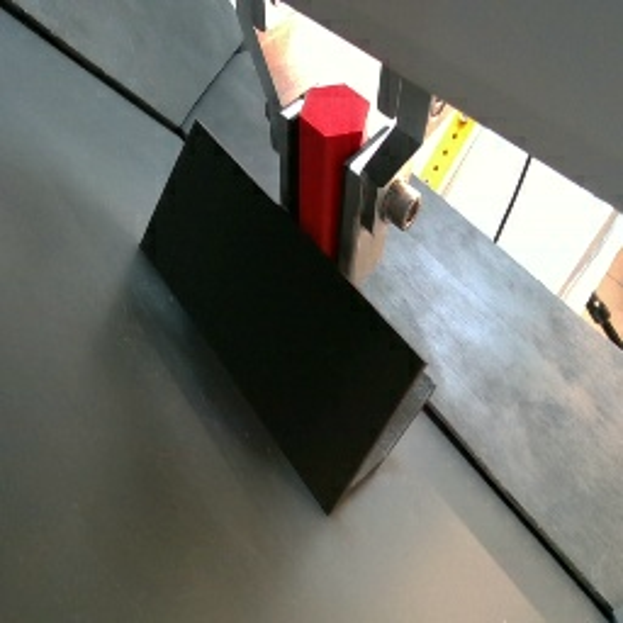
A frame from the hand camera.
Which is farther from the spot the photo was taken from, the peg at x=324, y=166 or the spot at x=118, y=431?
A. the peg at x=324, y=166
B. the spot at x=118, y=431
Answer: A
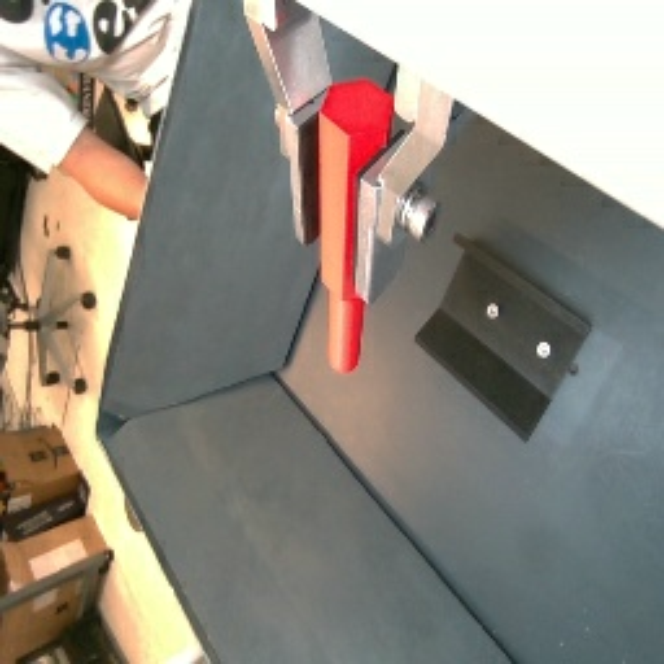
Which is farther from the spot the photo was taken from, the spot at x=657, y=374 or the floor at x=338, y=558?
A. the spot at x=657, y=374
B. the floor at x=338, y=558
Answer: B
